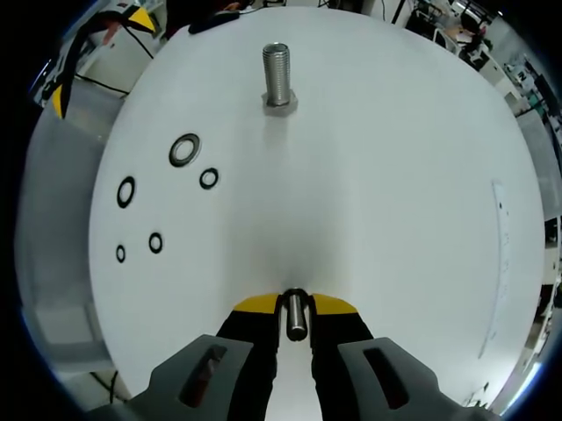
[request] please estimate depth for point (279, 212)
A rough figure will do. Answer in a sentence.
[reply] The depth of point (279, 212) is 14 cm.
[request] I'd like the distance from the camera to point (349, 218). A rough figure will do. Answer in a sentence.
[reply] The distance from the camera to point (349, 218) is 14 cm.
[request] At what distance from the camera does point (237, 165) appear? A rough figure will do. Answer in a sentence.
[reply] From the lens, point (237, 165) is about 14 cm away.
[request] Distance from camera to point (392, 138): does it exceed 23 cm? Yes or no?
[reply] no
